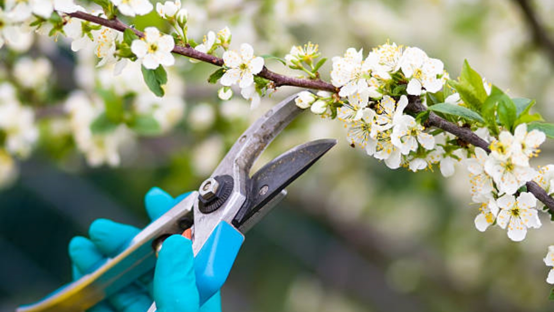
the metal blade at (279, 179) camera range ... 15.2 inches
